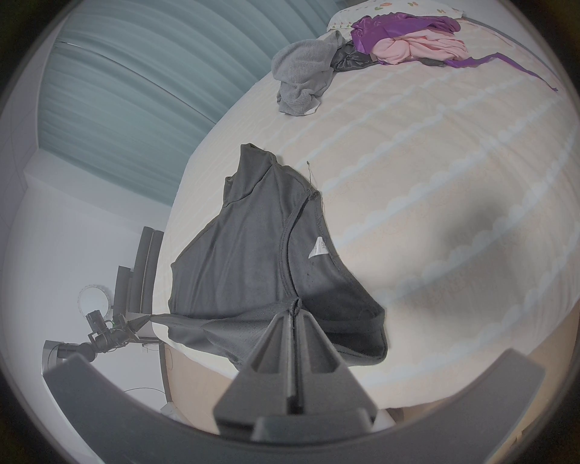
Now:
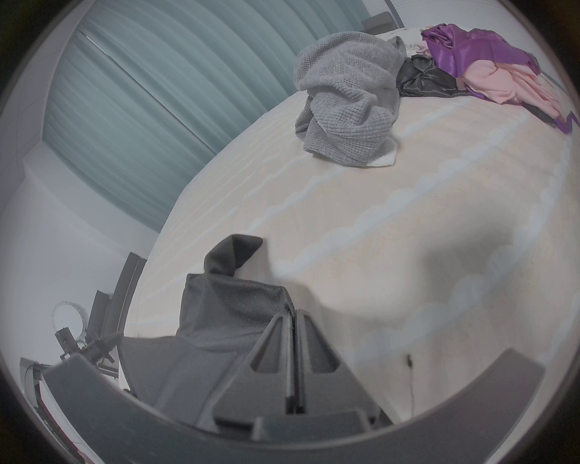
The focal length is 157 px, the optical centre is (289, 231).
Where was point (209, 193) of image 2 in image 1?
[223, 149]
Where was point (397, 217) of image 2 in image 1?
[309, 129]
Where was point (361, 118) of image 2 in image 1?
[297, 95]
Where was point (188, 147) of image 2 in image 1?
[189, 121]
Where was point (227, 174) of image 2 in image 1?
[235, 134]
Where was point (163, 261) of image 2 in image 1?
[193, 202]
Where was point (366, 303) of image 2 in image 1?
[296, 154]
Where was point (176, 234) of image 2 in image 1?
[200, 182]
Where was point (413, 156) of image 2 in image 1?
[323, 106]
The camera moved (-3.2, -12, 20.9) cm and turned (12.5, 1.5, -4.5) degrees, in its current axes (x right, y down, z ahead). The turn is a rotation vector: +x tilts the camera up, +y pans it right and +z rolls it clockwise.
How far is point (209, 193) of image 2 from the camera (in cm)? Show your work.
Same point in image 1: (223, 149)
Lens distortion: too large to triangulate
Estimated depth ~ 42.8 cm
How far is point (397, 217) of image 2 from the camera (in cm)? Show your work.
Same point in image 1: (309, 129)
Lens distortion: too large to triangulate
Estimated depth ~ 9.8 cm
